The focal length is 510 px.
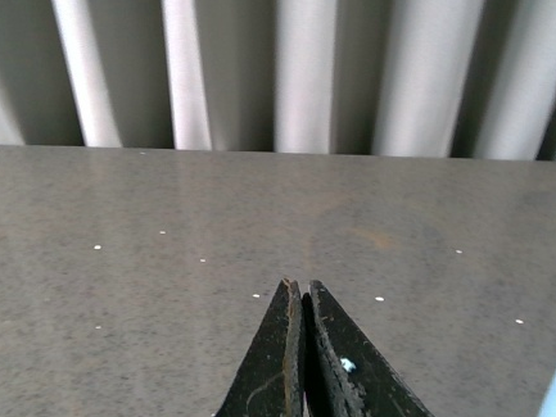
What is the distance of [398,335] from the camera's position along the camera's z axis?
43.3 centimetres

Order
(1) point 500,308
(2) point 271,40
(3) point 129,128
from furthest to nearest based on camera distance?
(3) point 129,128 > (2) point 271,40 > (1) point 500,308

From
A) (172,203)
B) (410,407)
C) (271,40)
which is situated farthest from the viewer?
(271,40)

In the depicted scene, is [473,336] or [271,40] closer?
[473,336]

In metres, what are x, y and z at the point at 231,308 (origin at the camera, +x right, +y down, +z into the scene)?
(-0.041, 0.087, 0.448)

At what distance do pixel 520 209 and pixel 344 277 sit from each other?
0.245 meters

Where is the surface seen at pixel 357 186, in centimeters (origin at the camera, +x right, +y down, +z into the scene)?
(9.4, -2.6, 61.9)

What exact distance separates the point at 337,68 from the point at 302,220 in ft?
0.615

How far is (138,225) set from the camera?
1.776ft

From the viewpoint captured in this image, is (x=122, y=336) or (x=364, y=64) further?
(x=364, y=64)

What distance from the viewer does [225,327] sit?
430 mm

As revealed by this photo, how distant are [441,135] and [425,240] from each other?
0.181m

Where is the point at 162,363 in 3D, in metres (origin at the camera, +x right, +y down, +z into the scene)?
(-0.090, 0.120, 0.397)

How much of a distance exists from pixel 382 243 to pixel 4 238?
0.390 meters

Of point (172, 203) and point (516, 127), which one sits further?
point (516, 127)

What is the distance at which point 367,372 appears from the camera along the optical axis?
7.4 centimetres

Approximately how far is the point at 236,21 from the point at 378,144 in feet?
0.825

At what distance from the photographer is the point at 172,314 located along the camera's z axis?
17.29 inches

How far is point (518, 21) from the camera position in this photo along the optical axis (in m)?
0.581

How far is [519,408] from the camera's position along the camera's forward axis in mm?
382

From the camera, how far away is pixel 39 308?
0.439m

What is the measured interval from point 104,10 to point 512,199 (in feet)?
1.682

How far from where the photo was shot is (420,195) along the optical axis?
23.90 inches
